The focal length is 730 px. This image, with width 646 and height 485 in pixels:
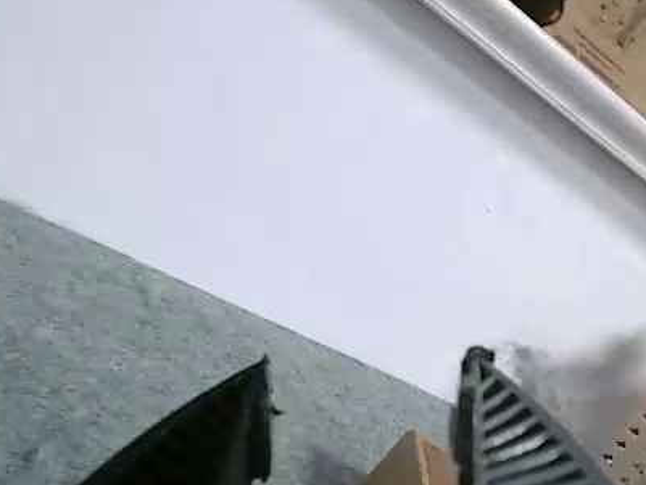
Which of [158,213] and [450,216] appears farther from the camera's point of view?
[450,216]

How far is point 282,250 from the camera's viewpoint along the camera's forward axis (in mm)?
509

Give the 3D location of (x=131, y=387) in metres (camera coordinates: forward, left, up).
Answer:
(0.362, 0.096, -0.073)

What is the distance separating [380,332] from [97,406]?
27.8 cm

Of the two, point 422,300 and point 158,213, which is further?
point 422,300

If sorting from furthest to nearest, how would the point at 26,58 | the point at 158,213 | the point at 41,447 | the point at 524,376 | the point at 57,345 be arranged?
the point at 524,376 > the point at 158,213 > the point at 26,58 > the point at 57,345 > the point at 41,447

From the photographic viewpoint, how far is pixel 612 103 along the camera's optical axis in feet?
1.616

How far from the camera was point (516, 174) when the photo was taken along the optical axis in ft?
1.754

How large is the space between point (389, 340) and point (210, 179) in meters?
0.202

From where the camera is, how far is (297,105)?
1.522 ft

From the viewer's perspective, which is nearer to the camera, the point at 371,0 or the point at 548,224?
the point at 371,0

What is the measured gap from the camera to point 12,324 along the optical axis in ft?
1.137

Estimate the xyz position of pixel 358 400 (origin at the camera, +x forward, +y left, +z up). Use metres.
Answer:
(0.513, -0.025, -0.112)

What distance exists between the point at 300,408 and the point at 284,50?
22.0 cm

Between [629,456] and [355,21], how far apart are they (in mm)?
412

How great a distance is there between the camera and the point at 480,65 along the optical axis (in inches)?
19.23

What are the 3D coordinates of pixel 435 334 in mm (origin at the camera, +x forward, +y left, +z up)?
(584, -91, -74)

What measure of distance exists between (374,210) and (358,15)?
0.134 m

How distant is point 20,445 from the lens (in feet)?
0.941

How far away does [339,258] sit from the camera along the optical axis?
0.526m

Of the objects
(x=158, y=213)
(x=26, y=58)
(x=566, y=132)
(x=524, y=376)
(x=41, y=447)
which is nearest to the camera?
(x=41, y=447)

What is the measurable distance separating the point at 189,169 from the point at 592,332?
381mm

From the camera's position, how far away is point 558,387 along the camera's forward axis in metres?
0.652
